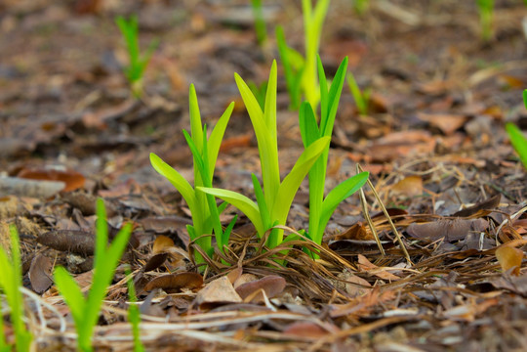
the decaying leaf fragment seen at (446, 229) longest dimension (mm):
52
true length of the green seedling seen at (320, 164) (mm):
116
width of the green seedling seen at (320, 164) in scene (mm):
40
